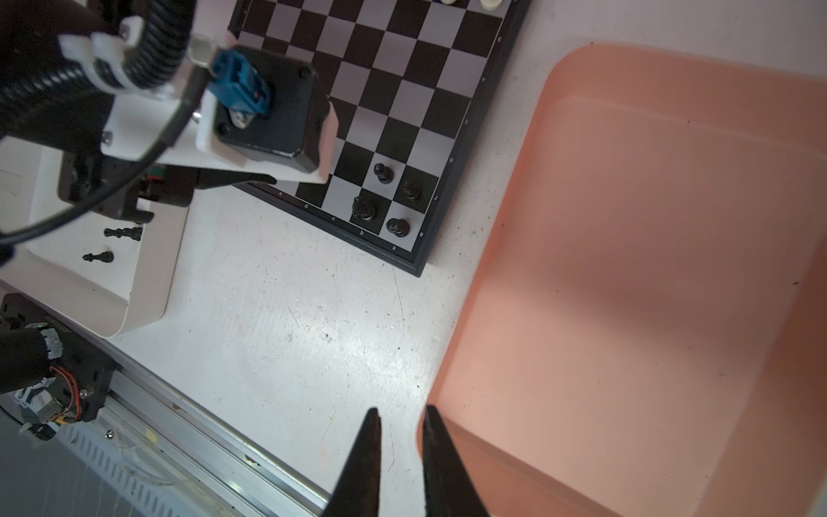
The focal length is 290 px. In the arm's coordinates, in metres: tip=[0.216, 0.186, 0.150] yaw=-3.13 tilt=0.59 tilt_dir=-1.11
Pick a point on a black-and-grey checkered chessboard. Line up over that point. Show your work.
Black-and-grey checkered chessboard: pixel (406, 60)
Going straight down, the gripper lands at: (445, 336)
Error right in the picture: about -0.024 m
Error up in the picture: about 0.197 m
Picture right, in the arm's axes = (cos(yaw), sin(yaw)) = (cos(-3.13), sin(-3.13)) = (-1.000, -0.012)
Picture up, in the arm's axes = (-sin(yaw), cos(yaw)) = (0.012, -1.000)
Move = error right * picture right + error up * picture up = -0.024 * (-1.000, -0.012) + 0.197 * (0.012, -1.000) = (0.026, -0.197) m
New position = tip + move = (0.216, 0.186) + (0.026, -0.197) = (0.242, -0.011) m
Length of the move = sqrt(0.026^2 + (-0.197)^2) = 0.199 m
Lined up already (within 0.02 m)? 0.199 >= 0.02, so no
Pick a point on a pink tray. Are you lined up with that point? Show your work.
Pink tray: pixel (630, 392)
Going straight down, the gripper lands at: (445, 336)
Error right in the picture: about 0.123 m
Error up in the picture: about -0.028 m
Picture right, in the arm's axes = (cos(yaw), sin(yaw)) = (cos(-3.13), sin(-3.13)) = (-1.000, -0.012)
Picture up, in the arm's axes = (-sin(yaw), cos(yaw)) = (0.012, -1.000)
Move = error right * picture right + error up * picture up = 0.123 * (-1.000, -0.012) + (-0.028) * (0.012, -1.000) = (-0.123, 0.027) m
New position = tip + move = (0.216, 0.186) + (-0.123, 0.027) = (0.093, 0.213) m
Length of the move = sqrt((-0.123)^2 + 0.027^2) = 0.126 m
Lined up (within 0.02 m)? 0.126 >= 0.02, so no
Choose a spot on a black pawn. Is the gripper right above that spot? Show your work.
Black pawn: pixel (383, 171)
Going straight down, the gripper lands at: (445, 336)
Error right in the picture: about -0.040 m
Error up in the picture: about 0.115 m
Picture right, in the arm's axes = (cos(yaw), sin(yaw)) = (cos(-3.13), sin(-3.13)) = (-1.000, -0.012)
Picture up, in the arm's axes = (-sin(yaw), cos(yaw)) = (0.012, -1.000)
Move = error right * picture right + error up * picture up = -0.040 * (-1.000, -0.012) + 0.115 * (0.012, -1.000) = (0.041, -0.115) m
New position = tip + move = (0.216, 0.186) + (0.041, -0.115) = (0.257, 0.071) m
Length of the move = sqrt(0.041^2 + (-0.115)^2) = 0.122 m
Lined up (within 0.02 m)? 0.122 >= 0.02, so no
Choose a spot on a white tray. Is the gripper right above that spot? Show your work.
White tray: pixel (113, 297)
Going straight down, the gripper lands at: (445, 336)
Error right in the picture: about -0.371 m
Error up in the picture: about 0.023 m
Picture right, in the arm's axes = (cos(yaw), sin(yaw)) = (cos(-3.13), sin(-3.13)) = (-1.000, -0.012)
Picture up, in the arm's axes = (-sin(yaw), cos(yaw)) = (0.012, -1.000)
Move = error right * picture right + error up * picture up = -0.371 * (-1.000, -0.012) + 0.023 * (0.012, -1.000) = (0.371, -0.019) m
New position = tip + move = (0.216, 0.186) + (0.371, -0.019) = (0.587, 0.167) m
Length of the move = sqrt(0.371^2 + (-0.019)^2) = 0.371 m
Lined up (within 0.02 m)? 0.371 >= 0.02, so no
